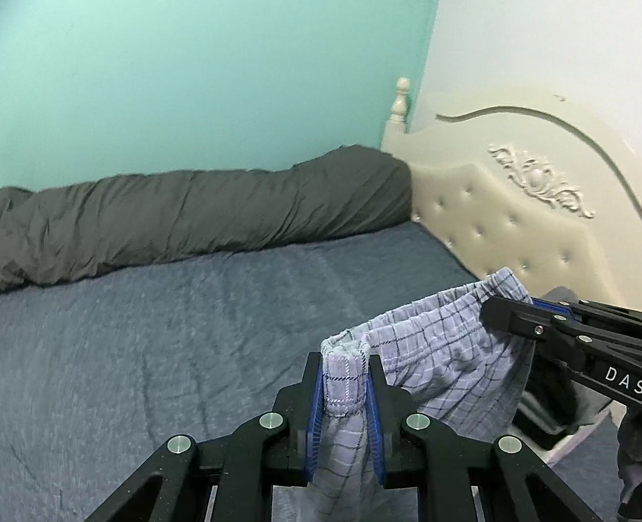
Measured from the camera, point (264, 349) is 63.1 centimeters away.
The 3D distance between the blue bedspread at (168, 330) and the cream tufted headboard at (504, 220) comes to 95.4 centimeters.
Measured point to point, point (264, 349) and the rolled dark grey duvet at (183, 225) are 45.3 centimeters apart.
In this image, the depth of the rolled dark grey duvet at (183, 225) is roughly 82.5 centimeters.
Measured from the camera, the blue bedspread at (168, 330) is 62.7 centimeters away.
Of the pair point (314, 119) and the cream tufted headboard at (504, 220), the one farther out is point (314, 119).
